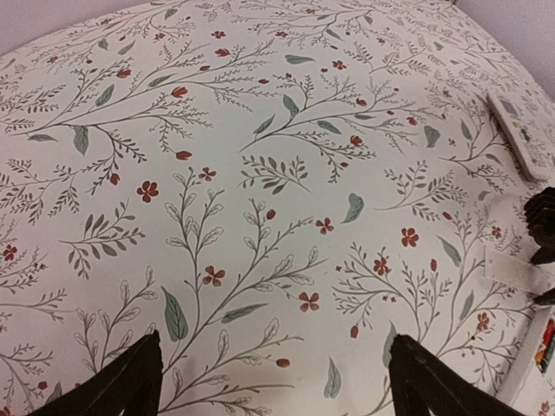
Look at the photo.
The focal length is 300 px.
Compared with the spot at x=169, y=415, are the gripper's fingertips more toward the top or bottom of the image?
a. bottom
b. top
b
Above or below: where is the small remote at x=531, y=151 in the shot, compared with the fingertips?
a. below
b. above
b
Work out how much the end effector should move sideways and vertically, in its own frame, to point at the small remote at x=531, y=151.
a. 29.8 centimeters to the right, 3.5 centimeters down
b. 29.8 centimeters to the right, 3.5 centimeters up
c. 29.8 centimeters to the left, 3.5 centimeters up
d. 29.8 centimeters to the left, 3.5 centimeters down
b
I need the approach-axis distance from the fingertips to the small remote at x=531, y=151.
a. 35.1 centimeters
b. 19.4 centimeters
b
